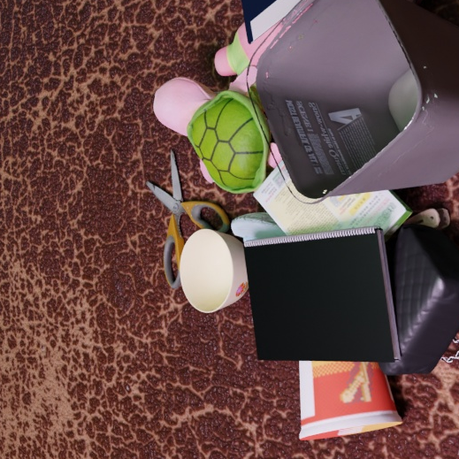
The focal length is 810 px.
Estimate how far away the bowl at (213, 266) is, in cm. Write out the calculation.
Edges: (211, 229), (211, 313)
True size parallel to the image plane ~ 12.1 cm
Size in pixels = 313 - 229 = 84 px
Distance = focal length * true size / size in pixels = 810 * 12.1 / 84 = 116.7 cm
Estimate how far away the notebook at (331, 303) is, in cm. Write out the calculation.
Edges: (248, 294), (392, 294)
True size parallel to the image plane ~ 16.9 cm
Size in pixels = 392 - 248 = 144 px
Distance = focal length * true size / size in pixels = 810 * 16.9 / 144 = 95.1 cm
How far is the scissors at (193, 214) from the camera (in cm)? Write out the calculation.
Edges: (170, 152), (177, 288)
True size parallel to the image plane ~ 21.9 cm
Size in pixels = sqrt((177 - 170)**2 + (288 - 152)**2) = 136 px
Distance = focal length * true size / size in pixels = 810 * 21.9 / 136 = 130.4 cm
